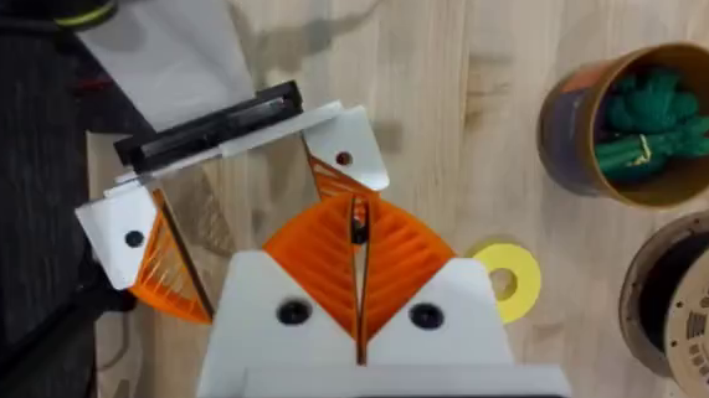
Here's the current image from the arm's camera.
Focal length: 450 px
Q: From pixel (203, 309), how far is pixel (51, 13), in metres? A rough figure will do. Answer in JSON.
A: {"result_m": 0.19}
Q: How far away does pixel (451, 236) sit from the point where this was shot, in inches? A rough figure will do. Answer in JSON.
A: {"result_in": 19}
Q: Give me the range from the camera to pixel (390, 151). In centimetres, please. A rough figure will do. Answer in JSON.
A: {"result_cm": 46}
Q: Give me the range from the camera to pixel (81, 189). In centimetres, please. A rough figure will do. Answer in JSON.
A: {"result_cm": 125}
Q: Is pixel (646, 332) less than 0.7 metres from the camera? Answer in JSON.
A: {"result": true}
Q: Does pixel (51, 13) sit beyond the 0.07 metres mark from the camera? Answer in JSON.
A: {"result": true}
